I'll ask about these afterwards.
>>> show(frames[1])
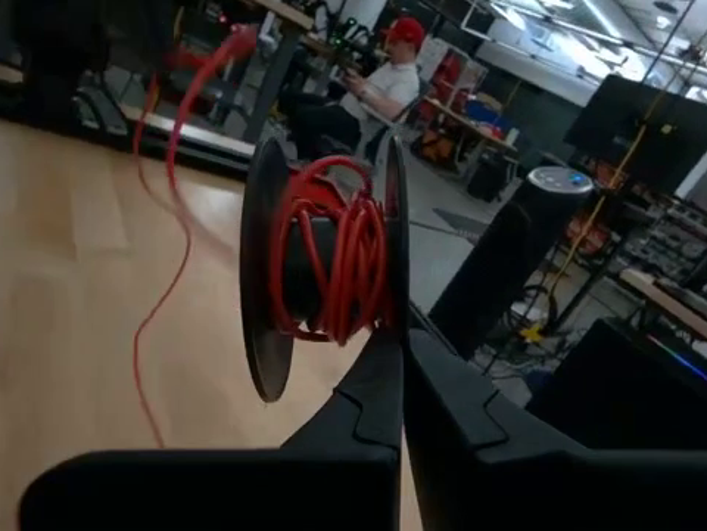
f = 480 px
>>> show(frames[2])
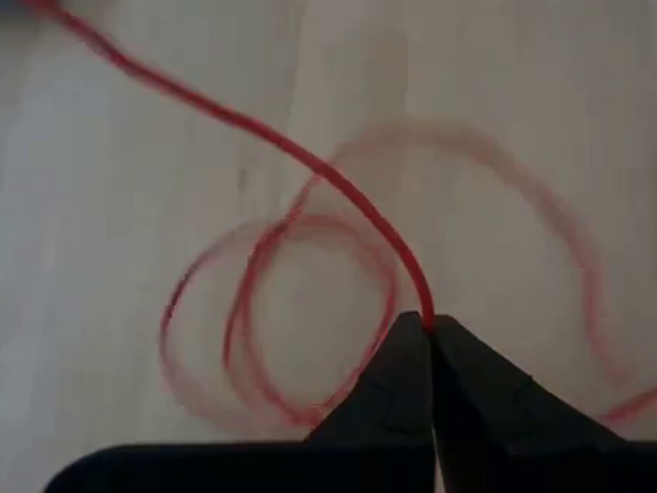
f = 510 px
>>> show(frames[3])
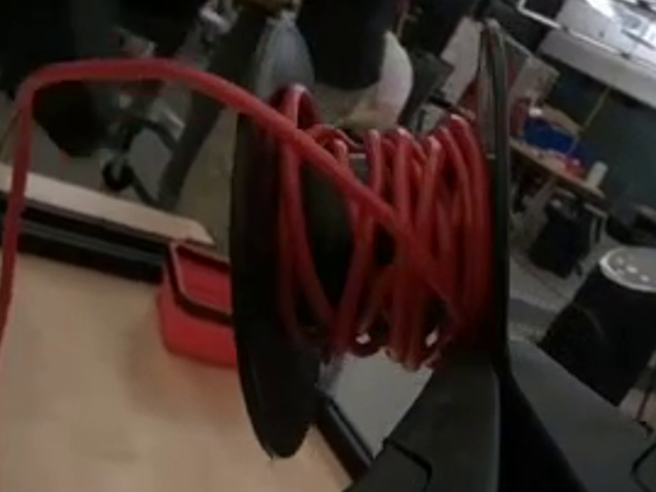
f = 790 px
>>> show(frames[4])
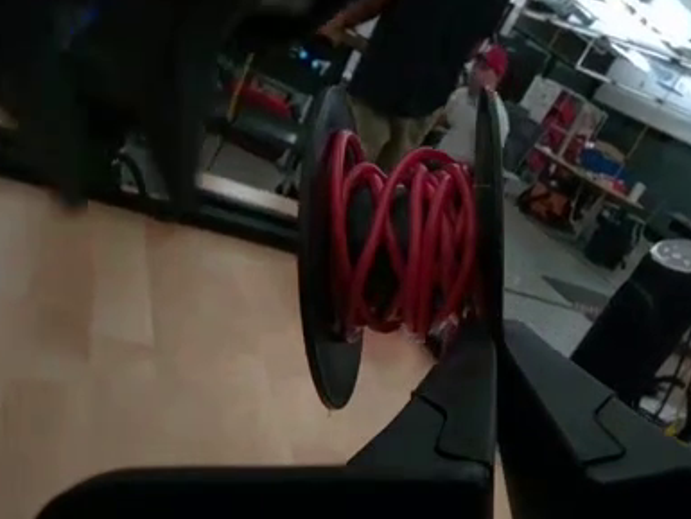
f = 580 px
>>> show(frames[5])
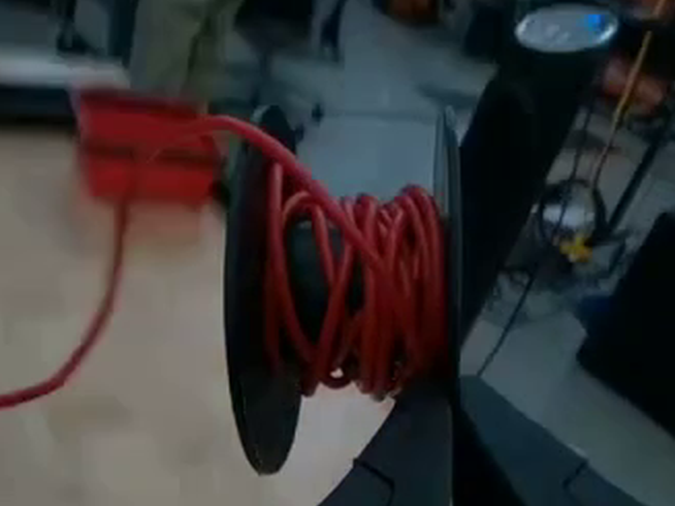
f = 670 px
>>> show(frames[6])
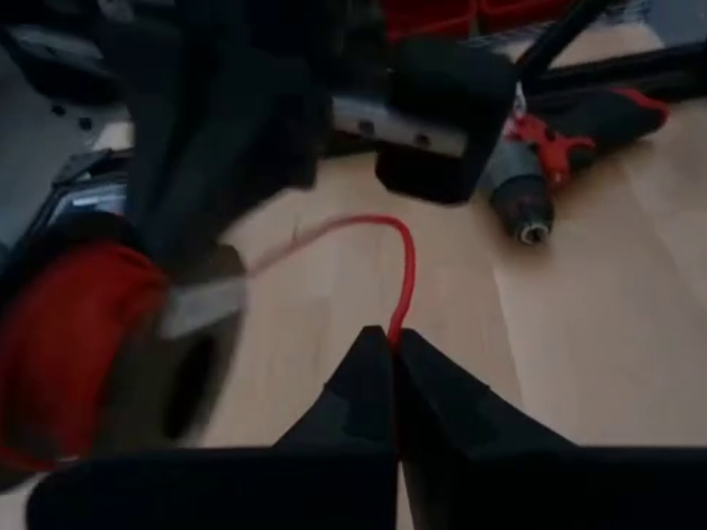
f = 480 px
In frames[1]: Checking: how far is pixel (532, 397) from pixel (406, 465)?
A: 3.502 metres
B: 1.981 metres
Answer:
B
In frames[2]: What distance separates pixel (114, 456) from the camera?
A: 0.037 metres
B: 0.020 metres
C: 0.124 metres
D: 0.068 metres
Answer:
A
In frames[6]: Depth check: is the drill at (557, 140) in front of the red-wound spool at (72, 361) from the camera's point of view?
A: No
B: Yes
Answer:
A
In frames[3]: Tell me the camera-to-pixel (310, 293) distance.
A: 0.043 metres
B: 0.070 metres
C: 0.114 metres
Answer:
C
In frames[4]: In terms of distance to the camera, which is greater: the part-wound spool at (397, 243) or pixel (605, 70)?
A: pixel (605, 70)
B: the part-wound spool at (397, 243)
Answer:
A
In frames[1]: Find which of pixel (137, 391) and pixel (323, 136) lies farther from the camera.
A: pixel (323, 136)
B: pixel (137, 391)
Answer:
A
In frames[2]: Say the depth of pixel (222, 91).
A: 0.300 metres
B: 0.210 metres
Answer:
B
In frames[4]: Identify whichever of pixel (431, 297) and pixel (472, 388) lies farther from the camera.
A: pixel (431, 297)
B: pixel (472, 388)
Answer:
A
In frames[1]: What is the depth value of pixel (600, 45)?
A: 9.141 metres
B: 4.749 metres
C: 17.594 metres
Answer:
B
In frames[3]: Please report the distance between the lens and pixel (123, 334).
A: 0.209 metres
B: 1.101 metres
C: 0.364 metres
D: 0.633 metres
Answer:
D
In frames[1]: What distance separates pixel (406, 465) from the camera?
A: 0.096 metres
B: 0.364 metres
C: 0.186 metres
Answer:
B
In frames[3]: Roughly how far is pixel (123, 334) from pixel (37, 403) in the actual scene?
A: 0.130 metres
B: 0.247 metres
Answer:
A
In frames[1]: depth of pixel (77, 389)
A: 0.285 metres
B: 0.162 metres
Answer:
A
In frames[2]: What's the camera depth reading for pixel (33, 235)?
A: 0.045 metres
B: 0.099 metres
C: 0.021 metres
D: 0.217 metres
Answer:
D
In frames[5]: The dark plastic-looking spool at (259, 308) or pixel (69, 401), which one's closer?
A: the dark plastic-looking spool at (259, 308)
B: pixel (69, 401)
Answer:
A
